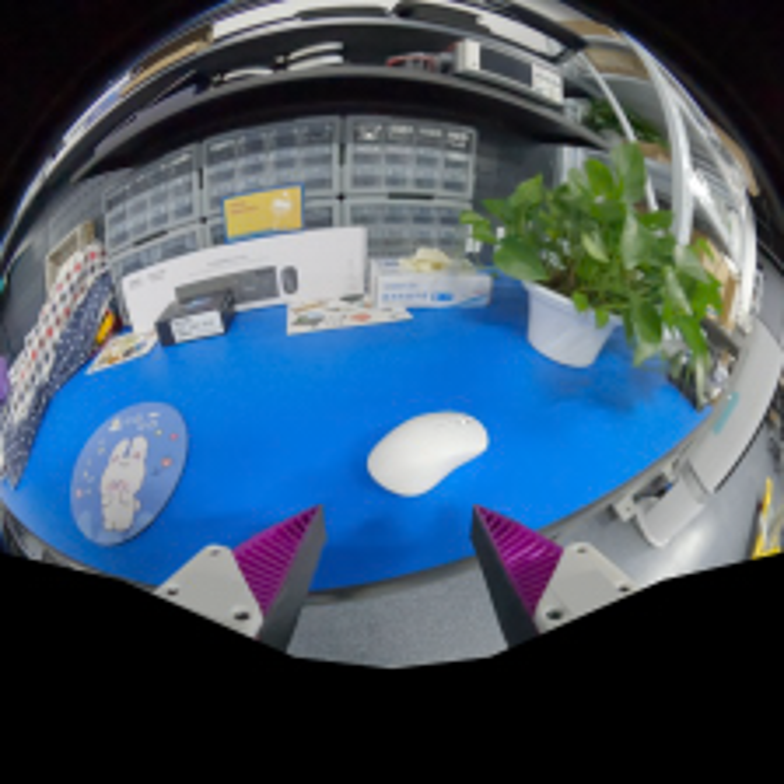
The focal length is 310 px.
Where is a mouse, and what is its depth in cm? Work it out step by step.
Location: (421, 453)
Opposite edges: (406, 421), (446, 478)
Apparent span = √((446 − 406)² + (478 − 421)²) = 70 px
Actual span ≈ 6.1 cm
Depth = focal length × actual span ÷ apparent span = 310 × 6.1 ÷ 70 = 27.0 cm
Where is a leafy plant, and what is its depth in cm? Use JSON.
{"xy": [586, 239], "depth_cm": 24.9}
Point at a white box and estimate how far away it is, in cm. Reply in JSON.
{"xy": [390, 285], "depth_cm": 50.3}
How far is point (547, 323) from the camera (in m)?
0.397
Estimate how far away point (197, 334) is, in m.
0.447
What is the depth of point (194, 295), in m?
0.482
